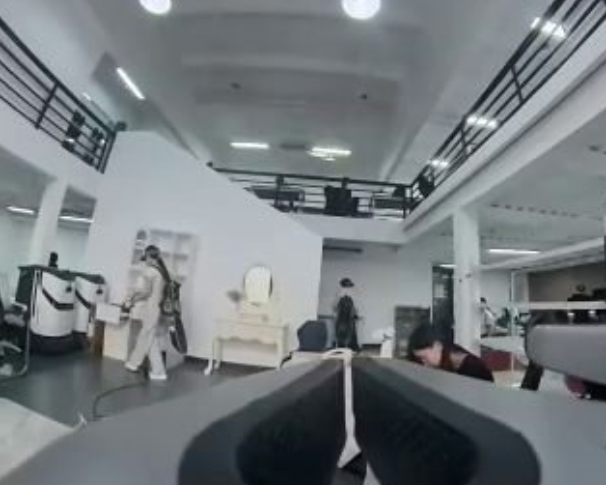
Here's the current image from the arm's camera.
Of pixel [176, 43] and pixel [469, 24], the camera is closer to pixel [469, 24].
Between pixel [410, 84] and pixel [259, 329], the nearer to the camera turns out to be pixel [259, 329].
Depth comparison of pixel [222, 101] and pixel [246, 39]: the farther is pixel [222, 101].
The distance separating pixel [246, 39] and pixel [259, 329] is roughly 5.1 meters.
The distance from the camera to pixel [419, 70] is 4.8 meters.
